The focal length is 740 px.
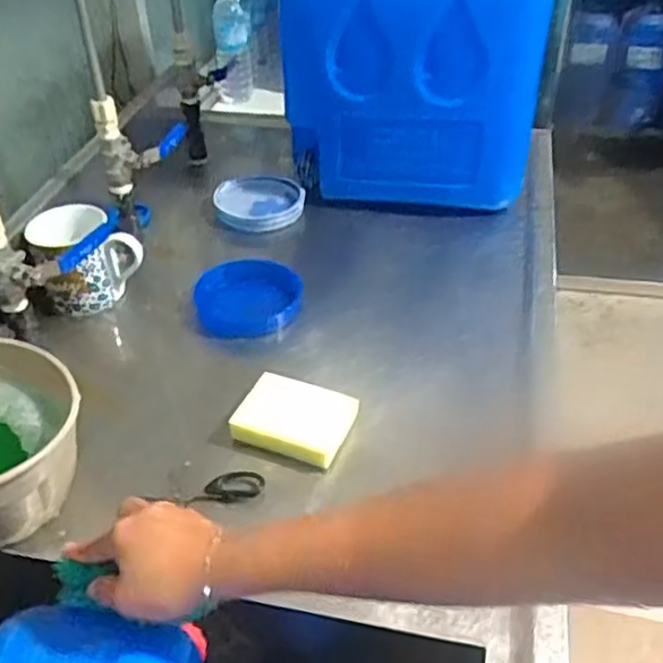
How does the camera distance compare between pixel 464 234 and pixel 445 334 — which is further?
pixel 464 234

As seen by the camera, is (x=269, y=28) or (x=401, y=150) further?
(x=269, y=28)

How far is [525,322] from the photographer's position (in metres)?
0.86

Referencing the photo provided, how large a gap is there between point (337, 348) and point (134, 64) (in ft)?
2.17

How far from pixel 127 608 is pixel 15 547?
0.686 feet

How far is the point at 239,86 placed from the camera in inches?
56.65

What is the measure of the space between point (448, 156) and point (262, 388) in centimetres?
42.6

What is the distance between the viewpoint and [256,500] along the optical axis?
661 mm

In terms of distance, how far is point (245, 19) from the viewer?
1404 mm

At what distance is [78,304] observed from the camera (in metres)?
0.85

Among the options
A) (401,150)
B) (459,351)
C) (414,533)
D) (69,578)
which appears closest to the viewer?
(414,533)

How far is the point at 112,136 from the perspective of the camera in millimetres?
856

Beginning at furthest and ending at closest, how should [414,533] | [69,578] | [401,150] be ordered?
[401,150], [69,578], [414,533]

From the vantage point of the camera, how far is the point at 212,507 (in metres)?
0.66

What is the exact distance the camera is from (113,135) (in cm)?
85.6

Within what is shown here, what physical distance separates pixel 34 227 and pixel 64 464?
1.102 ft

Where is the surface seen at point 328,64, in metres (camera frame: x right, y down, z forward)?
(-0.004, -0.321, 0.892)

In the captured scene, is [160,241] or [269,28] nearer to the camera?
[160,241]

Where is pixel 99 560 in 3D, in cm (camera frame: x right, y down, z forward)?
(-16.4, 16.2, 52.1)

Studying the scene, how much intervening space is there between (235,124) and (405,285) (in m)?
0.54

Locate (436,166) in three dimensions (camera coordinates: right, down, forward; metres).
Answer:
(0.137, -0.216, 0.970)

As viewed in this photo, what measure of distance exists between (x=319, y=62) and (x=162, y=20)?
39.8 cm

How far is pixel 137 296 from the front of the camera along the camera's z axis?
104.9 centimetres
